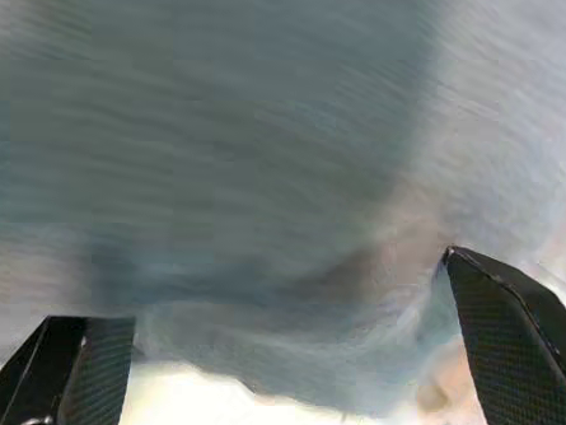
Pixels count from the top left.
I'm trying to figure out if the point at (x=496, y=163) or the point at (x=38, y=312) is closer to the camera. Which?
point at (x=38, y=312)

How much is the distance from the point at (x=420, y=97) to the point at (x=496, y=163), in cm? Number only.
2

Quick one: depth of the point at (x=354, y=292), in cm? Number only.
10

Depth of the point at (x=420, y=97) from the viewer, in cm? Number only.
10

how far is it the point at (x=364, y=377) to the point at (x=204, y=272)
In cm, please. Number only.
5

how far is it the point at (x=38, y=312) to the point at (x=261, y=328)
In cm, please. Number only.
4

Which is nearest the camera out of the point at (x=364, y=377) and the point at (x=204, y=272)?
point at (x=204, y=272)

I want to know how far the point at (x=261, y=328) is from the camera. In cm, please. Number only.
10

